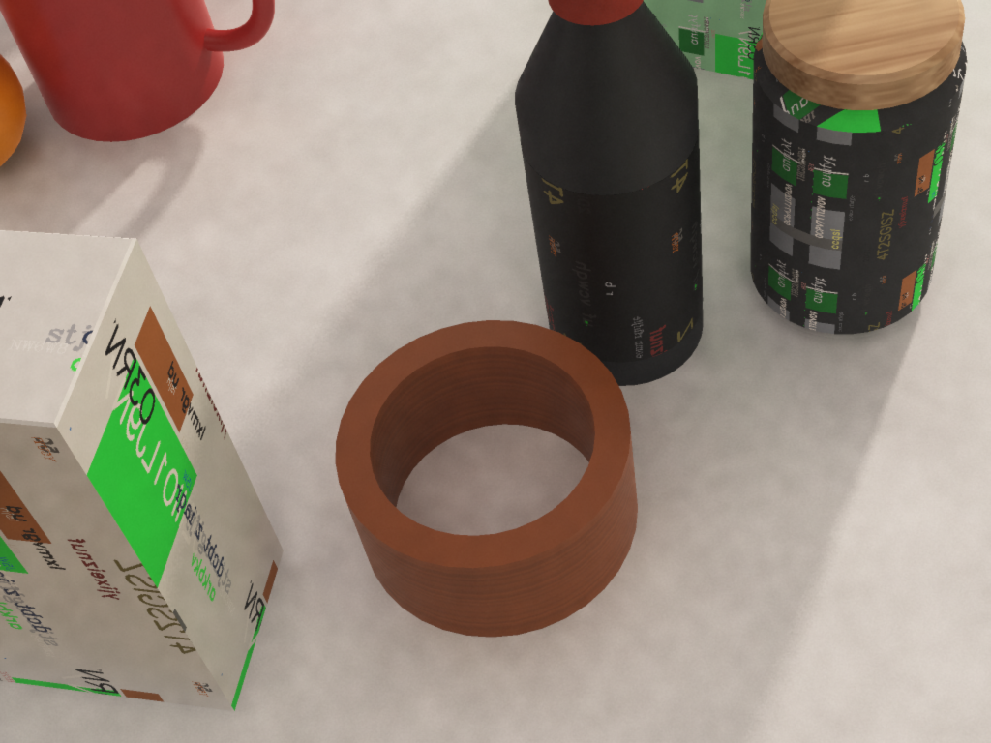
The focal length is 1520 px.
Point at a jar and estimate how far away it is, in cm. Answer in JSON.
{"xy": [852, 156], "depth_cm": 49.1}
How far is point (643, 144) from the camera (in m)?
0.473
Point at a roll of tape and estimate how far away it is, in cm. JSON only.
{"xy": [459, 401], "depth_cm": 55.2}
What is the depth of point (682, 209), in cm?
50.8
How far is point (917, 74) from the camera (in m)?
0.470
